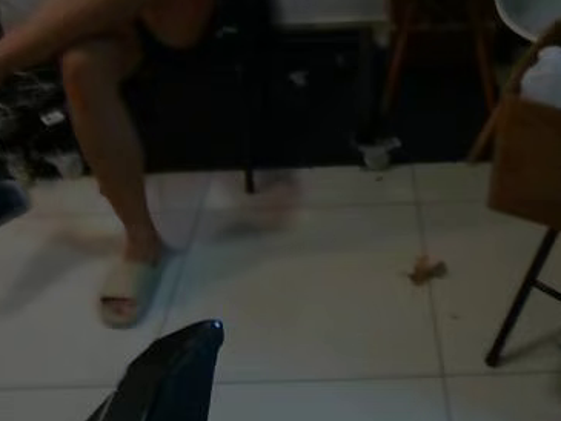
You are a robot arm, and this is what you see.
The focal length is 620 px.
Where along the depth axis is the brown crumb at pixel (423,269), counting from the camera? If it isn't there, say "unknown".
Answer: 1319 millimetres
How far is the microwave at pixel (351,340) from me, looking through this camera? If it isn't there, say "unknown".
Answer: unknown
